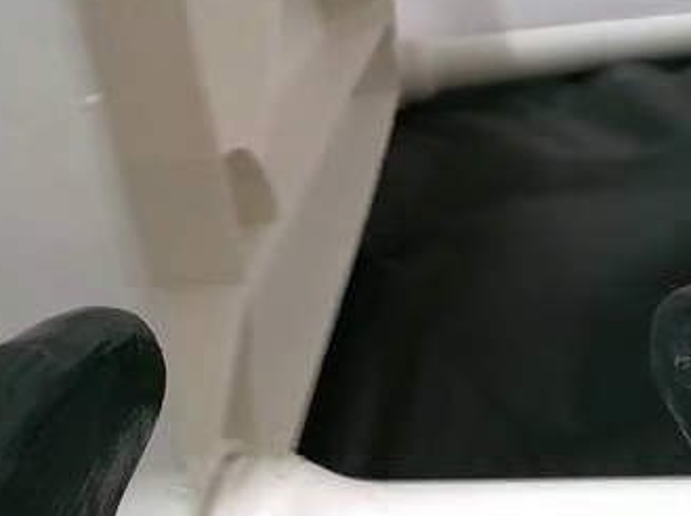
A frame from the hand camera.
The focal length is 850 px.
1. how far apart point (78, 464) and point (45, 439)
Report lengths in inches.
About 0.3 in.
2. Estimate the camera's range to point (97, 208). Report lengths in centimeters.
About 14.9 cm.
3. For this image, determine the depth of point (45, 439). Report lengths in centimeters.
About 7.0 cm.
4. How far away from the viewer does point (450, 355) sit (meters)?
About 0.264 m.
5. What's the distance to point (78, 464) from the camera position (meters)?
About 0.077 m.
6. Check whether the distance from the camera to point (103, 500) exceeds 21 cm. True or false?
False.
